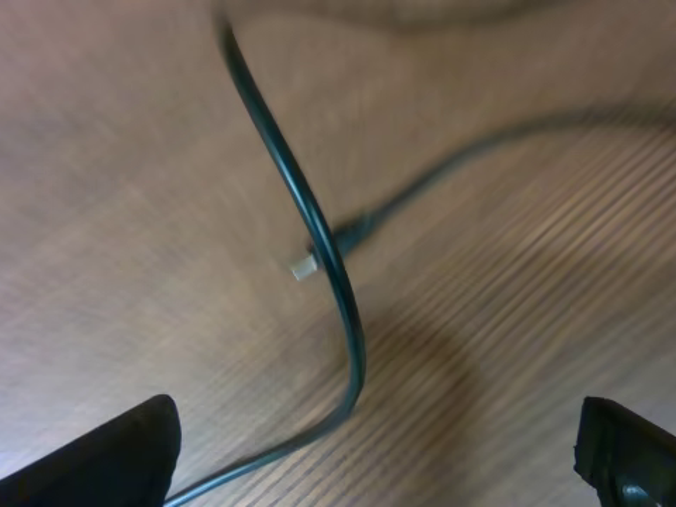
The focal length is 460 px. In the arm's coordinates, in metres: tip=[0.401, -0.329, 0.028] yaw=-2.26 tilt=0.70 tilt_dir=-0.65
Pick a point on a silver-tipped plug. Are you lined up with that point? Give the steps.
Silver-tipped plug: at (303, 268)
Going straight down, the gripper lands at: (389, 408)
Gap right in the image ≈ -0.027 m
Gap up in the image ≈ 0.042 m
Image right, in the arm's axes = (cos(yaw), sin(yaw)) = (cos(-2.26), sin(-2.26)) = (-0.636, -0.772)
Image up, in the arm's axes = (-sin(yaw), cos(yaw)) = (0.772, -0.636)
Move = gap right × image right + gap up × image up = -0.027 × (-0.636, -0.772) + 0.042 × (0.772, -0.636) = (0.050, -0.006) m
New position = tip + move = (0.401, -0.329) + (0.050, -0.006) = (0.451, -0.335) m
Distance to move = √(0.050² + (-0.006)²) = 0.050 m
Lined up (within 0.02 m)? 0.050 ≥ 0.02, so no
